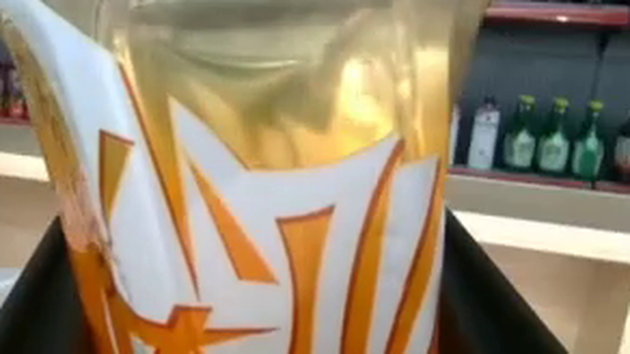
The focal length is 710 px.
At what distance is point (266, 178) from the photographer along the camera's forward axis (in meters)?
0.079

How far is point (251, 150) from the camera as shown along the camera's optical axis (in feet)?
0.260

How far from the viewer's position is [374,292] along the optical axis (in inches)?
3.31

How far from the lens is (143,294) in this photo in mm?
79

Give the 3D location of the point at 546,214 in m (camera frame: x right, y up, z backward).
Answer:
(0.147, -0.026, -0.487)

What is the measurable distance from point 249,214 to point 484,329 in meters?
0.037

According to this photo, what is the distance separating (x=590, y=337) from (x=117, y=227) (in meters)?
0.502

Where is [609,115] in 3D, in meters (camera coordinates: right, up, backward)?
(0.745, 0.152, -1.995)

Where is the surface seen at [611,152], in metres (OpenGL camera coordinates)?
(0.750, 0.057, -1.985)

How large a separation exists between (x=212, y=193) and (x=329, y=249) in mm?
15

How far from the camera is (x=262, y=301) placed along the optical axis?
0.081 meters

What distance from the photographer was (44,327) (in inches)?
3.44

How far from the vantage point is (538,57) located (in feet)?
6.575

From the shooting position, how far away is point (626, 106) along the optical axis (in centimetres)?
197.6

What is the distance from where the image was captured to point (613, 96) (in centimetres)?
198.9

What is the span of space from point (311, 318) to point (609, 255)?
1.353 ft
